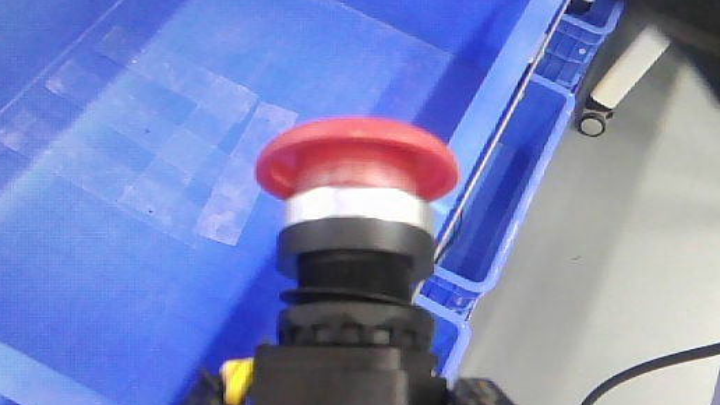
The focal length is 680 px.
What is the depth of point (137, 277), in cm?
43.6
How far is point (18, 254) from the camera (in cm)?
42.9
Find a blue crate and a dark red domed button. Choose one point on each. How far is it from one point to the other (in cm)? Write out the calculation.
Blue crate: pixel (91, 108), depth ≈ 49.4 cm
Dark red domed button: pixel (360, 150), depth ≈ 11.9 cm
Offset across the image ≈ 20.6 cm
Depth offset = 49.4 - 11.9 = 37.5 cm
Distance = sqrt(offset across the image^2 + depth offset^2) = sqrt(20.6^2 + 37.5^2) = 42.8 cm
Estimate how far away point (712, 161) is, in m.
1.645
